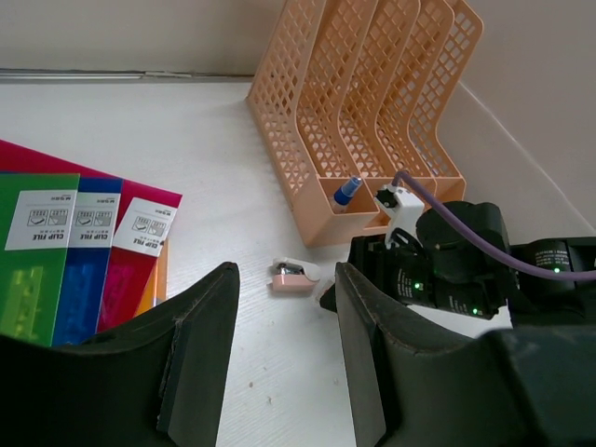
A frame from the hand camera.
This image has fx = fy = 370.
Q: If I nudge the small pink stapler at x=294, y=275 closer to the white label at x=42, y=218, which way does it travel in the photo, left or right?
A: left
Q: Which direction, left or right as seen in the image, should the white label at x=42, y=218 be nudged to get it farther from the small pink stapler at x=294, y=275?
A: left
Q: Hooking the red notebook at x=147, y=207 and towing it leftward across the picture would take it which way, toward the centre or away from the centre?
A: away from the centre
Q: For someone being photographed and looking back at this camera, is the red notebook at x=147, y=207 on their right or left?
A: right
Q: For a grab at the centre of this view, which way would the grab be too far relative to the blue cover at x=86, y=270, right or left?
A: right
